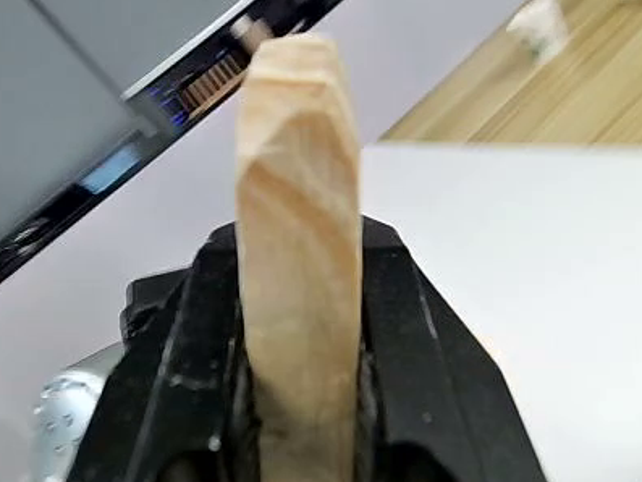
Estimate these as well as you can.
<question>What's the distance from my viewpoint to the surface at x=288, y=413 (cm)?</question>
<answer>6.7 cm.</answer>
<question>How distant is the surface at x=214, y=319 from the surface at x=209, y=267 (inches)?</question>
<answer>0.4 in.</answer>
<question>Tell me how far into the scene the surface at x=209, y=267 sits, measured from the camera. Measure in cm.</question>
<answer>7.3 cm.</answer>
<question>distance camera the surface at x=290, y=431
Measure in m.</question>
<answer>0.068 m.</answer>
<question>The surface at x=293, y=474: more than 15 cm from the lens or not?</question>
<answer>No.</answer>
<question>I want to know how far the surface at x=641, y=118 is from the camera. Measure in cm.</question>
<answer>59.8 cm.</answer>
